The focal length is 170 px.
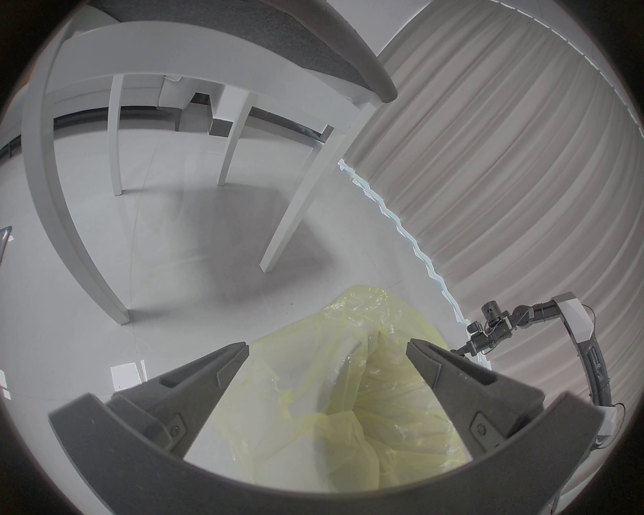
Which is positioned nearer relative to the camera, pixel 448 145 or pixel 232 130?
pixel 232 130

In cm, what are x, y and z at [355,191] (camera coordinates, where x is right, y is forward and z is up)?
(24.9, 127.8, 51.9)

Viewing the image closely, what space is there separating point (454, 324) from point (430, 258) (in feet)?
1.690

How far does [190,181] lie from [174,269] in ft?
1.122

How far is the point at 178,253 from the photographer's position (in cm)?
32.6

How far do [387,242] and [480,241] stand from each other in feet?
2.095

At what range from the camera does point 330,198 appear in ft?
3.042

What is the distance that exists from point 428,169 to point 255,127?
1.335m

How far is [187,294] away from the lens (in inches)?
11.56

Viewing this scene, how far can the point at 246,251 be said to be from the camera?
0.437 m

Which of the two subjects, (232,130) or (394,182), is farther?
(394,182)

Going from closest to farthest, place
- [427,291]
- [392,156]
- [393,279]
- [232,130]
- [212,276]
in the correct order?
[212,276], [232,130], [393,279], [427,291], [392,156]

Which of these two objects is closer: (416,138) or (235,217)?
(235,217)

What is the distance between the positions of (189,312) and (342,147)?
1.298 feet

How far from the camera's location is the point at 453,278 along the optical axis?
106.0 centimetres

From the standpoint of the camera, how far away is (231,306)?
1.098 feet

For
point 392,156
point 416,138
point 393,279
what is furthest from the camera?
point 392,156

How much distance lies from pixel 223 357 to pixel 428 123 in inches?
65.13

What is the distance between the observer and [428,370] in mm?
69

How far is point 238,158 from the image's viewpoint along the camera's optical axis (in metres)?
0.693

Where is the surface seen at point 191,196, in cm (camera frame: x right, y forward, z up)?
(-39.9, 43.1, 18.9)

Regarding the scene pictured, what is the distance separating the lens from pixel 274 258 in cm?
39.5

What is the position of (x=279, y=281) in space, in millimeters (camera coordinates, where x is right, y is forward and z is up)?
(-113, 440, -58)
